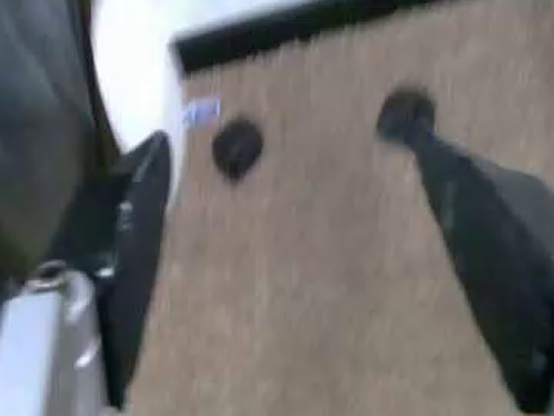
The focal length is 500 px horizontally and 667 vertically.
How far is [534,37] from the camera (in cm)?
57.1

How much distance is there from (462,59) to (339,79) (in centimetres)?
14.2

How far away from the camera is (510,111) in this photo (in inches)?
21.66

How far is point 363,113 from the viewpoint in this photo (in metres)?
0.596

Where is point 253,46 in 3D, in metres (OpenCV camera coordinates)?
(-0.033, -0.159, 0.651)

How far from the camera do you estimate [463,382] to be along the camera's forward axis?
0.468 meters

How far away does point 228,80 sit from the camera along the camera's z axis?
0.664m

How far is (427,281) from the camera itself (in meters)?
0.511

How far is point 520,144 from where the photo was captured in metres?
0.533

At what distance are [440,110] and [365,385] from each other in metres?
0.244

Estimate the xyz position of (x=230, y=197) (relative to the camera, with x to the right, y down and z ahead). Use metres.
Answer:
(-0.059, -0.009, 0.602)

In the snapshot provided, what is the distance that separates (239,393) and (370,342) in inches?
5.39

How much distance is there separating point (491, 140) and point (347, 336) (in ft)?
0.716

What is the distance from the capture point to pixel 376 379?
490 mm

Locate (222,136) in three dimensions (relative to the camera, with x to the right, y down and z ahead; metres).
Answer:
(-0.072, -0.068, 0.634)

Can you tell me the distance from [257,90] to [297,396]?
29.4cm

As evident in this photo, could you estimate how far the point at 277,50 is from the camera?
65.5cm

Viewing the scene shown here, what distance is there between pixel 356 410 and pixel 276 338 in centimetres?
9.6
